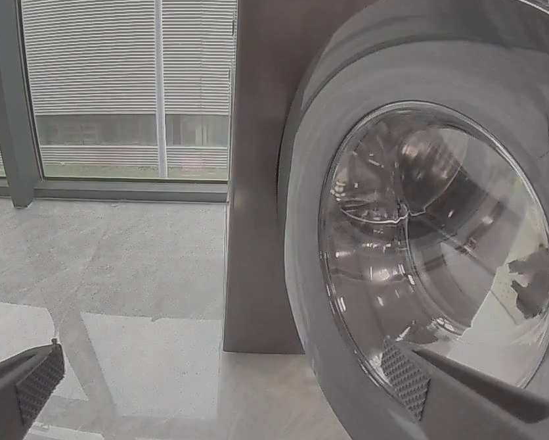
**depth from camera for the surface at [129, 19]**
Depth: 96 centimetres.

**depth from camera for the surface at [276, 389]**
Depth: 69 centimetres.

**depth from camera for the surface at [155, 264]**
Depth: 96 centimetres.

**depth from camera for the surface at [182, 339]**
Depth: 76 centimetres.

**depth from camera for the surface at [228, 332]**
Depth: 69 centimetres.

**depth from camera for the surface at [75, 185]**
Depth: 119 centimetres.

